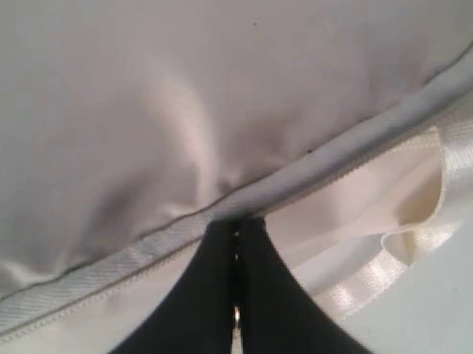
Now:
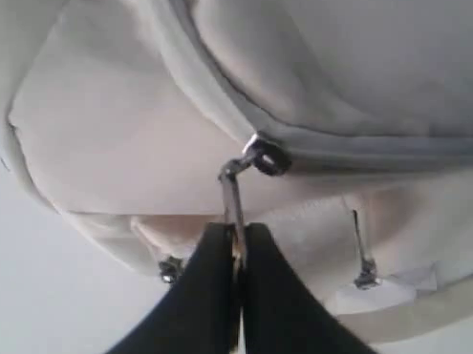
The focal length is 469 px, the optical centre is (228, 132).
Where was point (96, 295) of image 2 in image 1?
out of view
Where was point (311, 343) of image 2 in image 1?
on the gripper
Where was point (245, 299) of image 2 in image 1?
on the gripper
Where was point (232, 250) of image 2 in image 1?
on the gripper
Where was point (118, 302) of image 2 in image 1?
out of view
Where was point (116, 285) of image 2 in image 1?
out of view
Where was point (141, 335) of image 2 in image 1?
on the gripper
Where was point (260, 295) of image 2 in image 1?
on the gripper
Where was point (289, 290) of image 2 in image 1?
on the gripper
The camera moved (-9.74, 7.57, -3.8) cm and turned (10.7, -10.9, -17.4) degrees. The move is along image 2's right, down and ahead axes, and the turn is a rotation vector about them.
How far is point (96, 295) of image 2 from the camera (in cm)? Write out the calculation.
Match in image 1: out of view, so can't triangulate
Depth ≈ 34.1 cm
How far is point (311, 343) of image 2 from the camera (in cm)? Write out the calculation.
Match in image 1: it moves with the camera, so can't triangulate
Depth ≈ 6.8 cm
